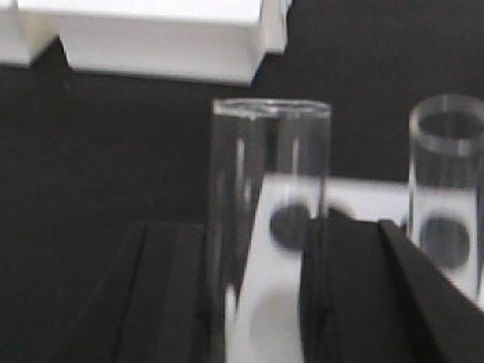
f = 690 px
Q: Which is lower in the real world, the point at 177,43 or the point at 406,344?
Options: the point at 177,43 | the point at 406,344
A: the point at 177,43
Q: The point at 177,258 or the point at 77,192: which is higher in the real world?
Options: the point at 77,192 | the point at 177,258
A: the point at 177,258
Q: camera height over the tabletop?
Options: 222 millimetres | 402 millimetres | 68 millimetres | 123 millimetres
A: 222 millimetres
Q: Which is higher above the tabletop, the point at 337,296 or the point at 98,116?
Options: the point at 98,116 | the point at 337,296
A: the point at 337,296
